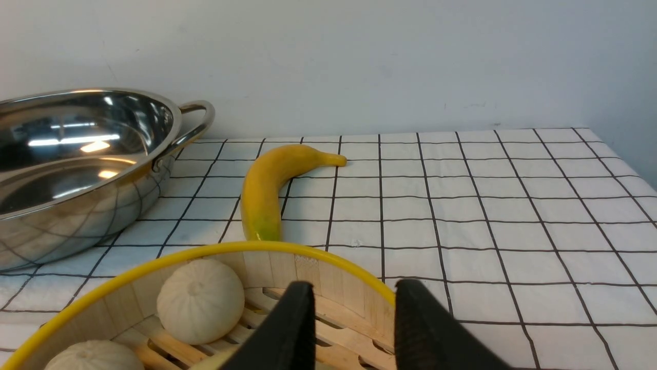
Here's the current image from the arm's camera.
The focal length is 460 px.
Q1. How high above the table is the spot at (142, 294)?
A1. ~4.6 centimetres

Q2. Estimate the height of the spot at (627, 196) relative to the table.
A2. ~0.0 centimetres

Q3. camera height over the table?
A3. ~25.2 centimetres

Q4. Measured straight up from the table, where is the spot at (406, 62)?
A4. ~8.8 centimetres

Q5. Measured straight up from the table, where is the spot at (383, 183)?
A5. ~0.0 centimetres

